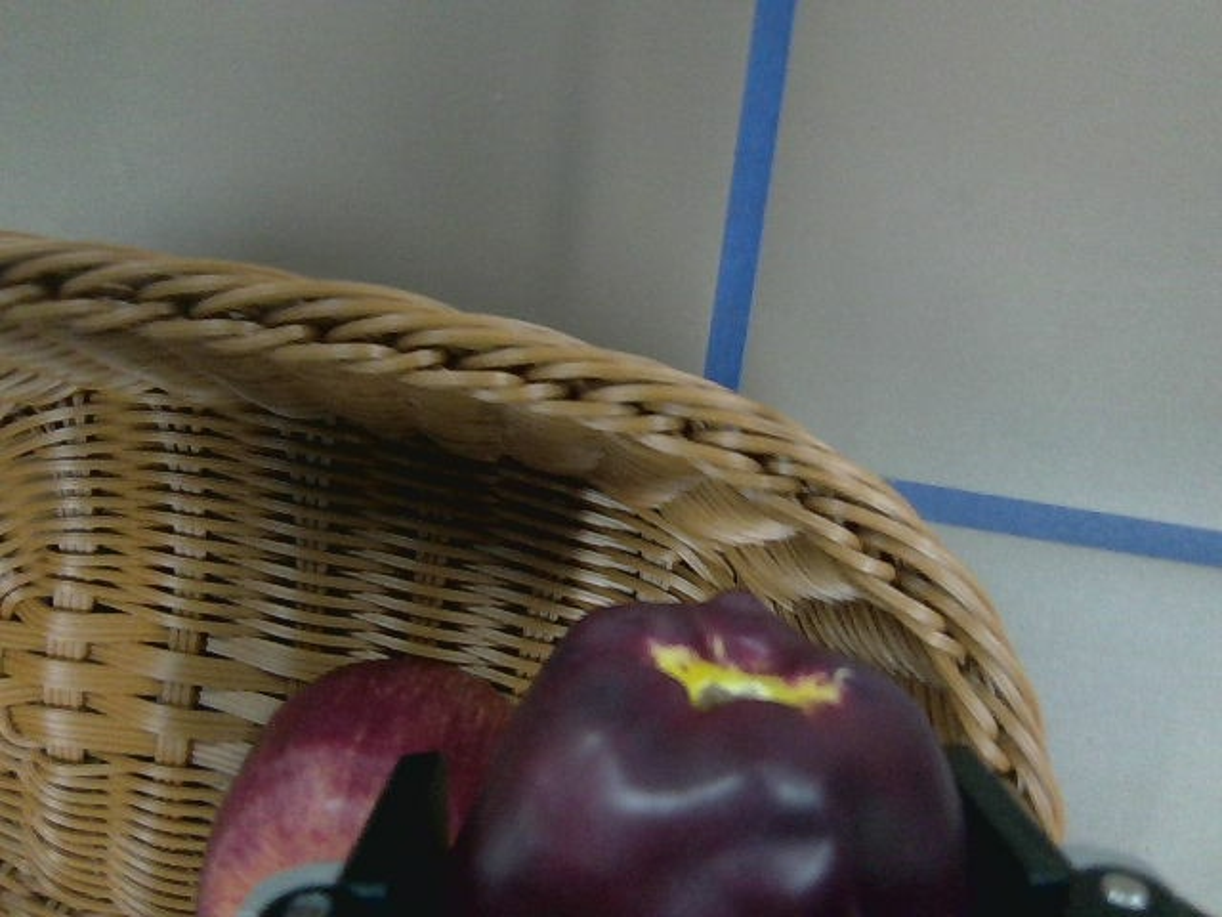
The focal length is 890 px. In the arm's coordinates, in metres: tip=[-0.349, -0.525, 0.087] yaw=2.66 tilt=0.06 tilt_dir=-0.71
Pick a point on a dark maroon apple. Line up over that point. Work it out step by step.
Dark maroon apple: at (697, 763)
Spot straight below the gripper: (680, 778)
Gap right in the image ≈ 0.001 m
Gap up in the image ≈ 0.019 m
Image right, in the arm's axes = (cos(yaw), sin(yaw)) = (cos(2.66), sin(2.66)) = (-0.886, 0.463)
Image up, in the arm's axes = (-sin(yaw), cos(yaw)) = (-0.463, -0.886)
Move = gap right · image right + gap up · image up = 0.001 · (-0.886, 0.463) + 0.019 · (-0.463, -0.886) = (-0.010, -0.016) m
Goal = tip + move = (-0.349, -0.525) + (-0.010, -0.016) = (-0.359, -0.541) m
Distance to move = √((-0.010)² + (-0.016)²) = 0.019 m
Already lined up (within 0.02 m)? 0.019 < 0.02, so yes
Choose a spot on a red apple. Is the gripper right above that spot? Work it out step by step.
Red apple: at (302, 793)
Spot straight below the gripper: (680, 778)
Gap right in the image ≈ -0.080 m
Gap up in the image ≈ -0.014 m
Image right, in the arm's axes = (cos(yaw), sin(yaw)) = (cos(2.66), sin(2.66)) = (-0.886, 0.463)
Image up, in the arm's axes = (-sin(yaw), cos(yaw)) = (-0.463, -0.886)
Move = gap right · image right + gap up · image up = -0.080 · (-0.886, 0.463) + (-0.014) · (-0.463, -0.886) = (0.077, -0.025) m
Goal = tip + move = (-0.349, -0.525) + (0.077, -0.025) = (-0.272, -0.550) m
Distance to move = √(0.077² + (-0.025)²) = 0.081 m
Lined up (within 0.02 m)? 0.081 ≥ 0.02, so no
